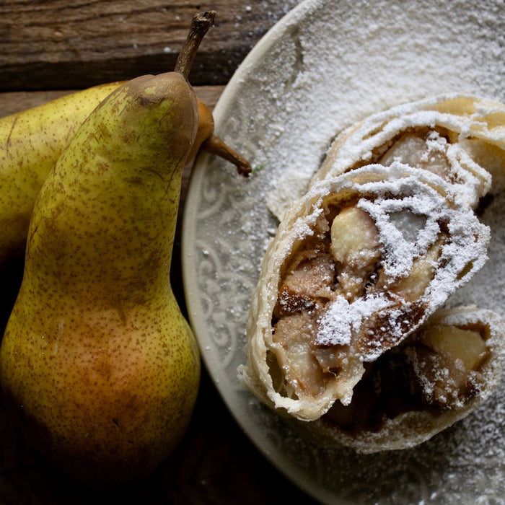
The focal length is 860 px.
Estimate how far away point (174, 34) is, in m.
0.366
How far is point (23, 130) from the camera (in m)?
0.323
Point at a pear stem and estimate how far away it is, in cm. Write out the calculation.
Position in the image: (193, 41)
Opposite edges: (179, 73), (208, 11)
Apparent size = √((208 − 179)² + (73 − 11)²) = 68 px
Real size ≈ 2.4 cm
Depth = focal length × real size ÷ apparent size = 860 × 2.4 ÷ 68 = 30.4 cm
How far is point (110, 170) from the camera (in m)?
0.286
